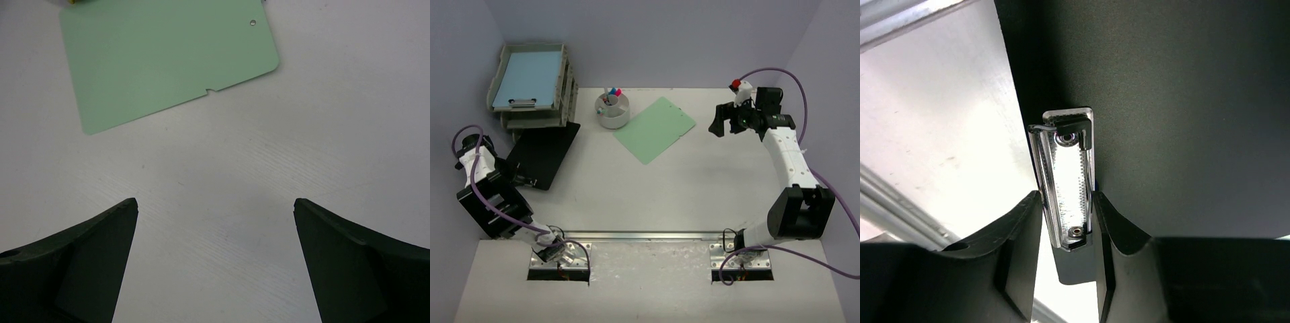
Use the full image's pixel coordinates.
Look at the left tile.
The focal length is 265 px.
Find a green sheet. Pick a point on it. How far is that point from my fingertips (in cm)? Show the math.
Where the fingertips would meet: at (215, 205), depth ~ 14.9 cm
Green sheet: at (169, 60), depth ~ 38.7 cm
Ahead = object depth - fingertip depth = 38.7 - 14.9 = 23.8 cm
Right of the fingertips ~ -7.1 cm
Down from the fingertips ~ -17.4 cm
Distance = sqrt(ahead**2 + right**2 + down**2) = sqrt(23.8**2 + (-7.1)**2 + (-17.4)**2) = 30.3 cm
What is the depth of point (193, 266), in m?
0.362
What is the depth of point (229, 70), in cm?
36.9
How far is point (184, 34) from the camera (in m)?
0.386
